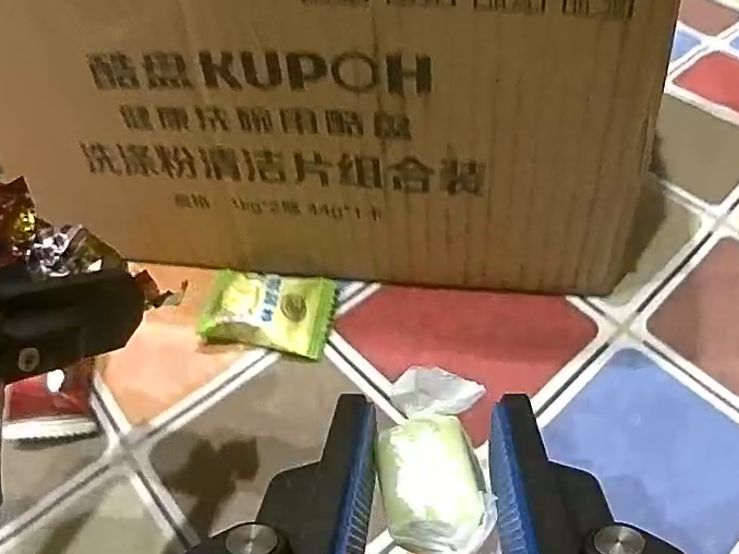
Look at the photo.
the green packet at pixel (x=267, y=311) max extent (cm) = 4.4
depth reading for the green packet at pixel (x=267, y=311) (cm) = 21.5
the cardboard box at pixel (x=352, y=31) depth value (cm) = 16.5
